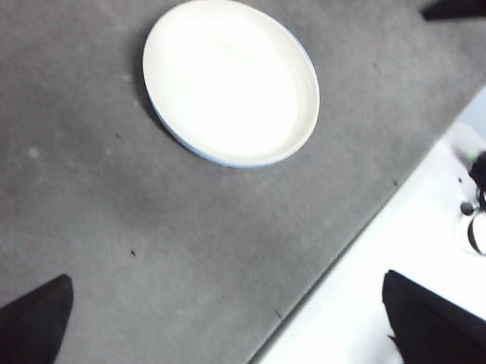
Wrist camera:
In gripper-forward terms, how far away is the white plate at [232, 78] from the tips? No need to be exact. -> 39 cm.
